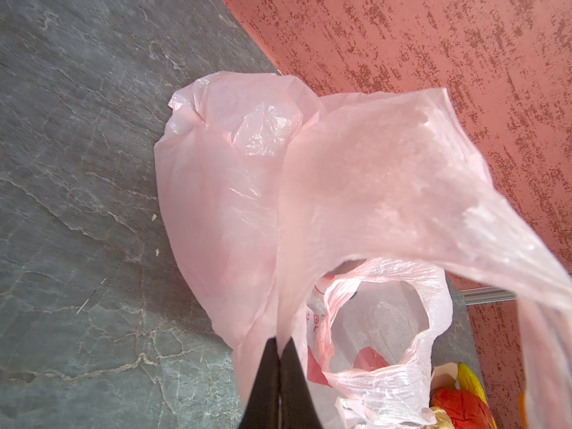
Prompt: Depth reading at the point at (x=222, y=49)?
Response: Maybe 35.4 cm.

Prompt: depth from camera for the point at (x=41, y=150)
Response: 16.8 cm from the camera.

Prompt: Need depth of the point at (x=11, y=169) from the camera.
Response: It's roughly 15.4 cm from the lens.

Prompt: what's the gap in depth from the point at (x=376, y=377) to the point at (x=306, y=29)
Response: The gap is 23.8 cm.

Prompt: Which of the point at (x=87, y=166) and the point at (x=378, y=20) is at the greater distance from the camera?
Response: My answer is the point at (x=378, y=20).

Prompt: What is the direct line distance between the point at (x=376, y=377) and the point at (x=222, y=49)?
Response: Roughly 41.5 cm in a straight line.

